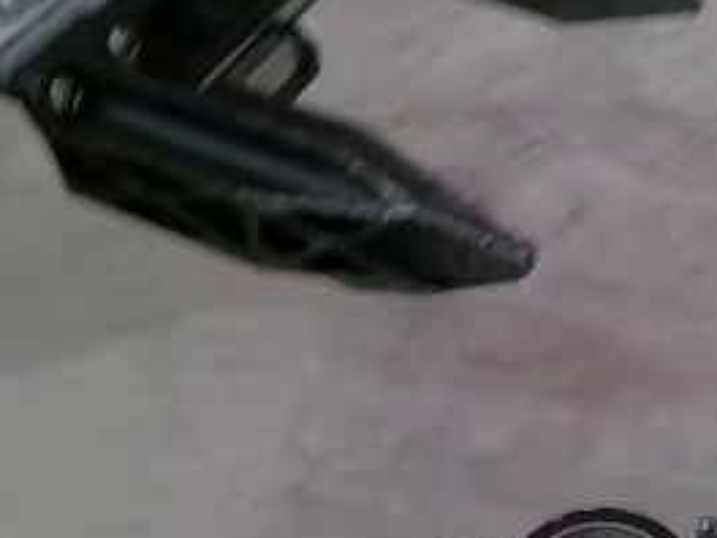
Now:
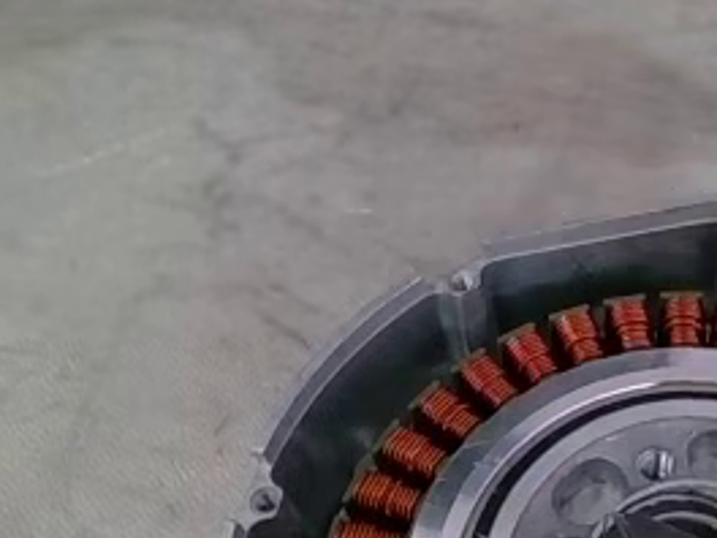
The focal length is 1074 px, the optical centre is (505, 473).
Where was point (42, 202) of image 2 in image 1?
[166, 494]
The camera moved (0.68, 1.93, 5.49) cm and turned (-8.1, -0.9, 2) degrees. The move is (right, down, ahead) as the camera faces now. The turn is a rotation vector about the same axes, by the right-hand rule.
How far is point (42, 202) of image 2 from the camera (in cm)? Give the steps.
Same point in image 1: (166, 494)
Lens distortion: small
With the camera's turn undone = (166, 494) rotated by (8.1, 0.9, -2) degrees = (181, 353)
Parallax in y = 353 - 202 = 151 px
Pixels from centre = 353 - 473 = -120 px
Depth = (focal length * move down - pixels from centre * move ahead) / parallax = (1074 * 1.93 - (-120) * 5.49) / 151 = (2072.82 - (-658.8)) / 151 = 2731.62 / 151 = 18.1 cm
